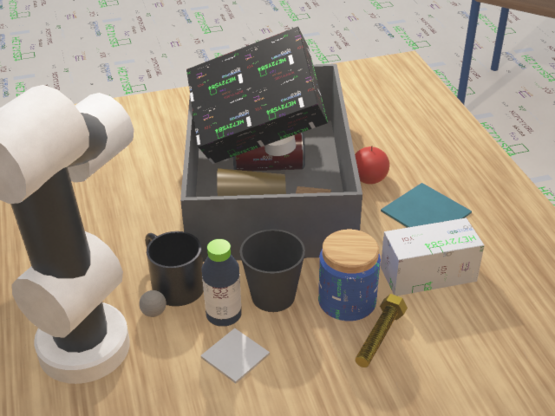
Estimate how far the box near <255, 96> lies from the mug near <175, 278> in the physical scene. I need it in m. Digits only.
0.338
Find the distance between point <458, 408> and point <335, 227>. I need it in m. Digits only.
0.319
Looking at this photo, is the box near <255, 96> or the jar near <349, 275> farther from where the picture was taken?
box
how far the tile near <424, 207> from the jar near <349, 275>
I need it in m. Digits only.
0.297
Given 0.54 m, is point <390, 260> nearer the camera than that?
no
